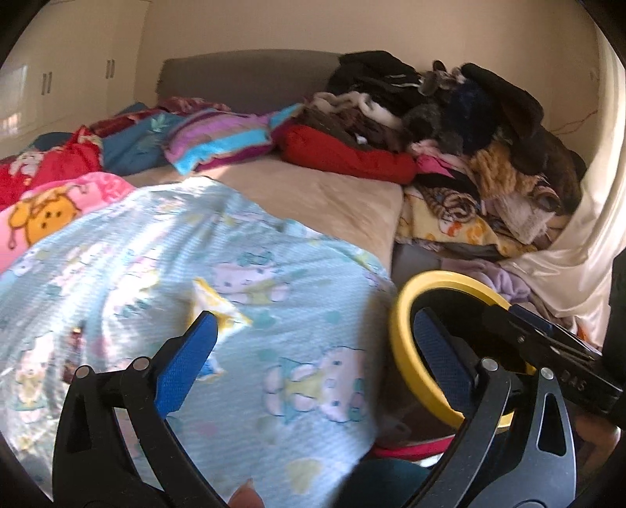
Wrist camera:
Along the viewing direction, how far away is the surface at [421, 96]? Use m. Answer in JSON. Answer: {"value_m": 0.768}
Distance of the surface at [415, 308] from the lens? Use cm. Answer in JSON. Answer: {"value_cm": 31.0}
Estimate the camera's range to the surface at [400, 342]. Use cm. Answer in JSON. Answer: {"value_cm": 23.0}
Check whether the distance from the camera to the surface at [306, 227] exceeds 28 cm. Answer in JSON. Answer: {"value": true}
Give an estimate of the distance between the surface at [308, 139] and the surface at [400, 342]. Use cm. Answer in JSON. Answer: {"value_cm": 72.0}
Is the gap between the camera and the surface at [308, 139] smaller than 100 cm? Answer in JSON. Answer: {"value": true}
